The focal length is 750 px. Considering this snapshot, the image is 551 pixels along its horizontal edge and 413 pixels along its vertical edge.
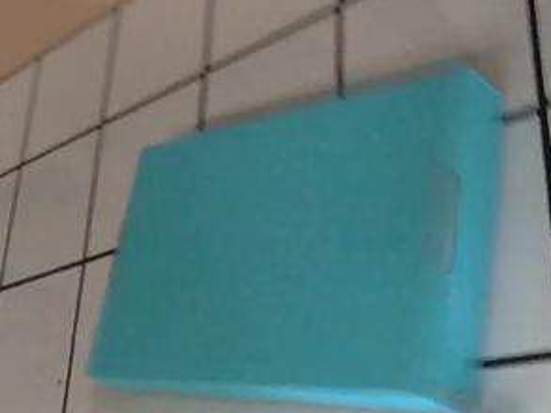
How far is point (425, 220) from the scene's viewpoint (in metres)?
0.272

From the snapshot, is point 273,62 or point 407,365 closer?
point 407,365

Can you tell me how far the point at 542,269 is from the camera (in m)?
0.271

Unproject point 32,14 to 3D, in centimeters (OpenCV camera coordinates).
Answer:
(-18.1, -14.3, 57.3)

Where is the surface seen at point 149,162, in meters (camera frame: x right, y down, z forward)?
(-0.068, -0.023, 0.411)

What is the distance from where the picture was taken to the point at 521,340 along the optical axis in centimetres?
26.6

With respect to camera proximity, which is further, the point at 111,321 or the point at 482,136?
the point at 111,321

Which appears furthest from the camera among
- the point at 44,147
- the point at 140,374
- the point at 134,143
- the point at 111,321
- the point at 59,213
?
the point at 44,147

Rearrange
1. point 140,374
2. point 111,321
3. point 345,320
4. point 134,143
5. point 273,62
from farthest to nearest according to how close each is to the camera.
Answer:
point 134,143 > point 273,62 > point 111,321 > point 140,374 > point 345,320

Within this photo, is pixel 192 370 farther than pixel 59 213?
No

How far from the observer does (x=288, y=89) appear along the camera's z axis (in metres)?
0.402

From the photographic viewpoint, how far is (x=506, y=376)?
0.868 ft

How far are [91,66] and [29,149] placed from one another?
83 millimetres

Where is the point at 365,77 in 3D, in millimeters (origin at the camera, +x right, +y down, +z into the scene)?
(44, -62, 366)

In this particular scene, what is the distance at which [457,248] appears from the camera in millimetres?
266

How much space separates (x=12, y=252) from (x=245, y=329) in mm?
293

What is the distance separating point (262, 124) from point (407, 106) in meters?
0.081

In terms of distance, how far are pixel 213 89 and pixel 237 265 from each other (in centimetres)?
15.4

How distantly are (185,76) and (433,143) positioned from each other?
227 millimetres

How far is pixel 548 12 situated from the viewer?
1.019ft

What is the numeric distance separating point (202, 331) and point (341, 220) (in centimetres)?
8.2

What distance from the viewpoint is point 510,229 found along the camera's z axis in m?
0.286

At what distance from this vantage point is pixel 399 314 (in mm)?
262
